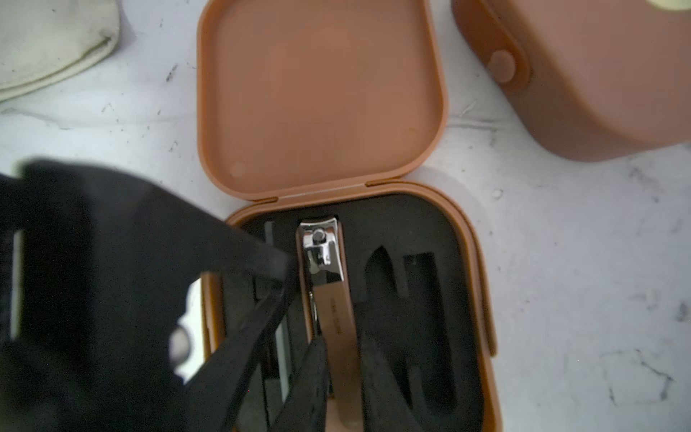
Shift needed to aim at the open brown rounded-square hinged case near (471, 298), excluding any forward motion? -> Move 4.7 centimetres right and 2.2 centimetres up to align with the open brown rounded-square hinged case near (471, 298).
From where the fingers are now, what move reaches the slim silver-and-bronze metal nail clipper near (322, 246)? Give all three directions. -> 0.8 centimetres left, 3.5 centimetres up and 1.5 centimetres forward.
